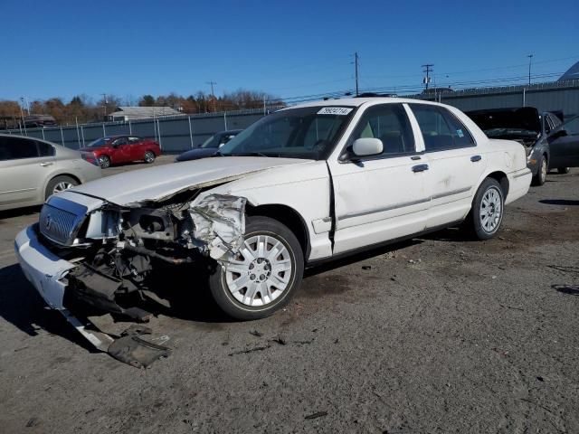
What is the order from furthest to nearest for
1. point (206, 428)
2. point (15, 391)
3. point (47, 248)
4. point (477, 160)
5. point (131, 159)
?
1. point (131, 159)
2. point (477, 160)
3. point (47, 248)
4. point (15, 391)
5. point (206, 428)

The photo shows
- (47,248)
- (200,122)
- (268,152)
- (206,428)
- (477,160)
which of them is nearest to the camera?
(206,428)

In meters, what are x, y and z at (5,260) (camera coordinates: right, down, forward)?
(-3.41, 0.53, 5.87)

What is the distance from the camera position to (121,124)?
120ft

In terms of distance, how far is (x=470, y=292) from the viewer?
4.23m

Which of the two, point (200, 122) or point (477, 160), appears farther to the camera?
point (200, 122)

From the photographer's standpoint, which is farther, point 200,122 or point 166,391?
point 200,122

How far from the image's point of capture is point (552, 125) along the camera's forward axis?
11.3 m

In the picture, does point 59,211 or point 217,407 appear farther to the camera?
point 59,211

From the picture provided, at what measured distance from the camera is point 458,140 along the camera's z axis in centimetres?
546

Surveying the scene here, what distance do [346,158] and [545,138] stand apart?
27.1 feet

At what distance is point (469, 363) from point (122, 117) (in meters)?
73.0

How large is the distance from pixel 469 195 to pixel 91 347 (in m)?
4.16

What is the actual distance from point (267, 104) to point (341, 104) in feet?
127

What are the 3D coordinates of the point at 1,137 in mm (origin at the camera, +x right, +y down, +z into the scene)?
(-5095, -1400, 8625)

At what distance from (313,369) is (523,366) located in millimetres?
1262

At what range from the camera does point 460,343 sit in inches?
129

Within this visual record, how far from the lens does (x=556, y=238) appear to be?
600cm

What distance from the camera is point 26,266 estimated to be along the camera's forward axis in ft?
12.0

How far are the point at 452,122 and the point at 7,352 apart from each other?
15.8 feet

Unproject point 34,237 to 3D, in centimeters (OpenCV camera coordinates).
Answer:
(-211, 17, 404)

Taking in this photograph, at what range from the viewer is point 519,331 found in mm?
3420

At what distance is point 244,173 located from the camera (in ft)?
12.3
